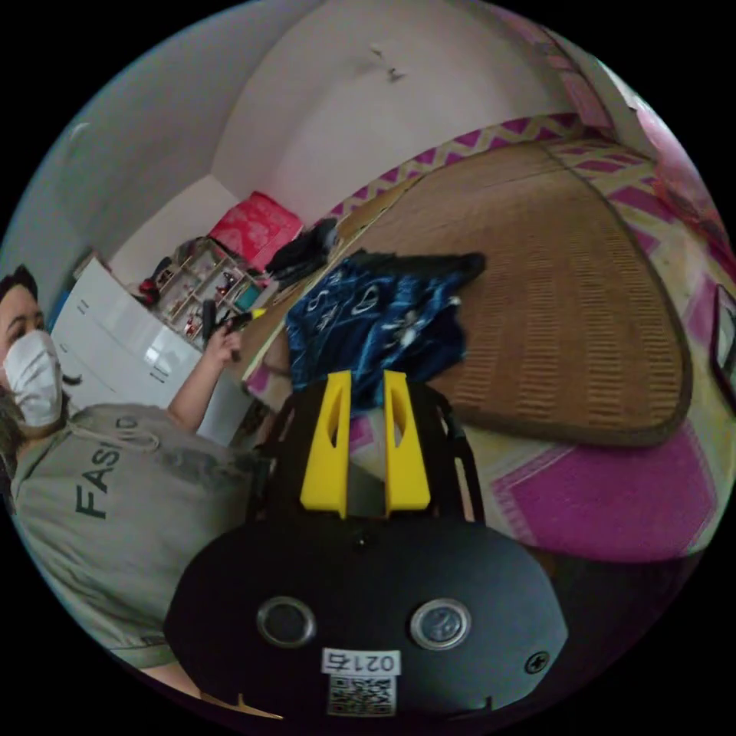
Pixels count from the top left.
Depth to the cluttered shelf at (207, 284), please. (in mm) Leave out the unit.
2788
Depth reading at pixel (518, 231)? (in mm) Leave out the unit.
338
Taking 1100 mm as the threshold, is pixel (277, 338) beyond it from the camera? Yes or no?
No.
Am I right that pixel (275, 235) is closer to the camera than pixel (257, 388), or not? Yes or no?
No.
